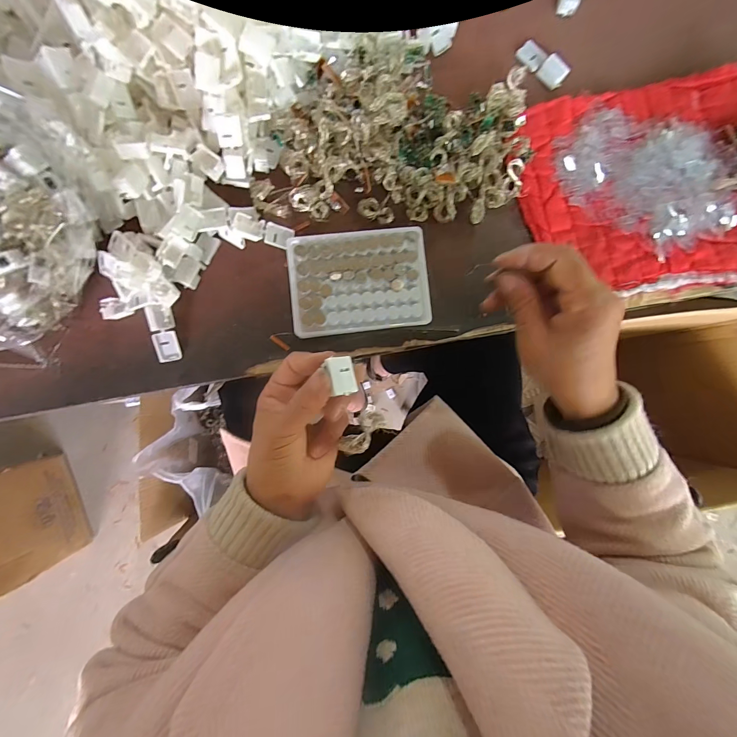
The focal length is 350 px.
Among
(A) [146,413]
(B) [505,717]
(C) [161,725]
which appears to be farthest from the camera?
(A) [146,413]

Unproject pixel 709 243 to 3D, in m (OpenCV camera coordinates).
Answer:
(0.356, -0.130, 0.362)

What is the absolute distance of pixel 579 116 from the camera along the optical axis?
360mm

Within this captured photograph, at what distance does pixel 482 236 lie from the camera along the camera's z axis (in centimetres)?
35.8

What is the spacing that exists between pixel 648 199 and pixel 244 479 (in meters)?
0.472

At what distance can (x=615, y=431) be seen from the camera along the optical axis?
0.256m

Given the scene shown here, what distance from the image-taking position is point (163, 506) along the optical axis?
0.758 meters

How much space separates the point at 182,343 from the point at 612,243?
0.445 metres

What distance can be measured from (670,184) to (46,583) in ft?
5.342

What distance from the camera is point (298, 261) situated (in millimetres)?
331

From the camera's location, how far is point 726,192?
1.192ft

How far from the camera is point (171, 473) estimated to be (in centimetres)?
74.2

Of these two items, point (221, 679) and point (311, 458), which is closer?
point (221, 679)

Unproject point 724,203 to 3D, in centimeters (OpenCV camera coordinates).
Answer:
(37.1, -17.2, 36.2)

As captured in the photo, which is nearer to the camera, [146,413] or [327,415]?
[327,415]

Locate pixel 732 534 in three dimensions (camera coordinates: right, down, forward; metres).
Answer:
(1.154, 0.526, 1.103)

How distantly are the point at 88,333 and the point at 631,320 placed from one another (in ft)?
3.392

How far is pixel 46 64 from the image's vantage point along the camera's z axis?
0.921 ft

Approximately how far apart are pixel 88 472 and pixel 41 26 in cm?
105.2

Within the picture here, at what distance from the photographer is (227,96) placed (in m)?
0.306

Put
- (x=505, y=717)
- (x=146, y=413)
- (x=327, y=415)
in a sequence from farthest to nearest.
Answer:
(x=146, y=413) → (x=327, y=415) → (x=505, y=717)

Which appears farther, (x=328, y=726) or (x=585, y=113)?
(x=585, y=113)

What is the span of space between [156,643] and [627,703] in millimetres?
301
